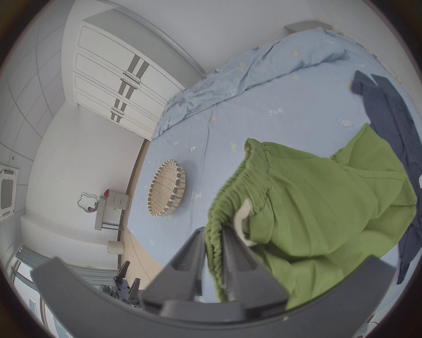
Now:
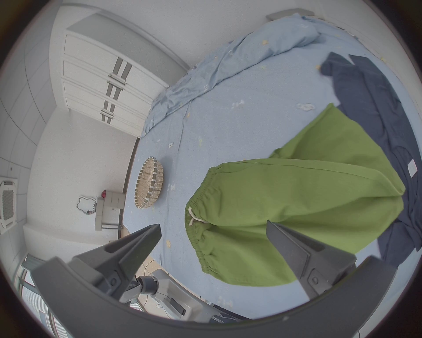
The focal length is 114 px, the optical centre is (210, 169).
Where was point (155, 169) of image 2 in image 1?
[178, 175]
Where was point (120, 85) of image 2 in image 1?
[134, 83]
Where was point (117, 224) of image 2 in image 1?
[117, 224]
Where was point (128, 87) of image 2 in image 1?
[142, 87]
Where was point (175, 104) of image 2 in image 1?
[196, 107]
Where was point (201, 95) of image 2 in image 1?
[228, 99]
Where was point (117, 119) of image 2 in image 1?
[126, 119]
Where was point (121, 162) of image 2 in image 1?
[127, 162]
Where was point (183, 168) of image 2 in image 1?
[212, 175]
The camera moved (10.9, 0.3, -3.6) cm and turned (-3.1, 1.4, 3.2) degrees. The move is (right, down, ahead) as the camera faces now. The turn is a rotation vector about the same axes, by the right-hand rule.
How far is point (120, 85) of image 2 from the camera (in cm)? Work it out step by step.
In image 1: (134, 83)
Lens distortion: too large to triangulate
Estimated depth ≈ 93.9 cm
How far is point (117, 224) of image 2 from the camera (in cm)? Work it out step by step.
In image 1: (117, 224)
Lens distortion: too large to triangulate
Estimated depth ≈ 248.0 cm
